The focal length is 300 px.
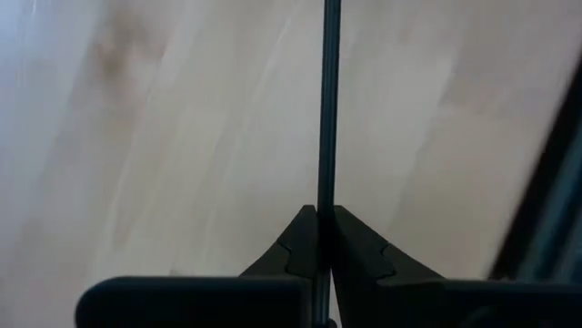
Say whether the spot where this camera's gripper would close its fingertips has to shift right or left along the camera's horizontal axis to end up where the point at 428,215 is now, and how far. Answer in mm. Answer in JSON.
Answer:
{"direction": "right", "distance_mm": 55}

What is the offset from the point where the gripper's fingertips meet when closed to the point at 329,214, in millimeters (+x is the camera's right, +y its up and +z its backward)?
(2, 4, 13)

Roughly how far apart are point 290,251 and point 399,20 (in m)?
0.13

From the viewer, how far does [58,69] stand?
17.2cm

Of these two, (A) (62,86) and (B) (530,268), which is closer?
(B) (530,268)

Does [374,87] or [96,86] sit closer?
[374,87]

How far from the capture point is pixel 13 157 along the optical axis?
175 millimetres

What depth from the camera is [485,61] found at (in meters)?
0.14

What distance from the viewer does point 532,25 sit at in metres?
0.14

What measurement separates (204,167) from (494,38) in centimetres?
15.7

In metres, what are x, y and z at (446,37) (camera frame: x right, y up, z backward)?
(0.074, 0.062, -0.141)

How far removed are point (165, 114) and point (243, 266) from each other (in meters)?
0.09

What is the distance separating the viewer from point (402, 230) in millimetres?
143

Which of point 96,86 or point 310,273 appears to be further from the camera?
point 96,86

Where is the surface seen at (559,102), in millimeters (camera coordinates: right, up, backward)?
(123, 30, -135)

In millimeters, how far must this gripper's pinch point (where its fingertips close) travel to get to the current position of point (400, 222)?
54

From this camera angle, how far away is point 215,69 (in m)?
0.16

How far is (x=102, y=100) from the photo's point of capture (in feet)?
0.55

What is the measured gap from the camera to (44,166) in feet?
0.56

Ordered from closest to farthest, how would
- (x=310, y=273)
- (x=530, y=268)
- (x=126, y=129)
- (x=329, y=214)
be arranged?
1. (x=310, y=273)
2. (x=329, y=214)
3. (x=530, y=268)
4. (x=126, y=129)

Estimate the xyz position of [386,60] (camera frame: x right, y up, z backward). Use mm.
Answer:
(46, 53, -145)

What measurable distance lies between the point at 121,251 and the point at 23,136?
9.3 centimetres

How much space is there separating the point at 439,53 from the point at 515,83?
37mm

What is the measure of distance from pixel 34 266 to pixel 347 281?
0.19 m

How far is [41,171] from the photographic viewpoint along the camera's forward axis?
0.563ft

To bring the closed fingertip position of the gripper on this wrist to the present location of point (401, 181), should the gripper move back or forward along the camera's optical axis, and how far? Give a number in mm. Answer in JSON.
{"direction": "forward", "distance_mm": 34}

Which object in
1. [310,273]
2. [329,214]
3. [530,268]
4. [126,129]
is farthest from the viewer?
[126,129]
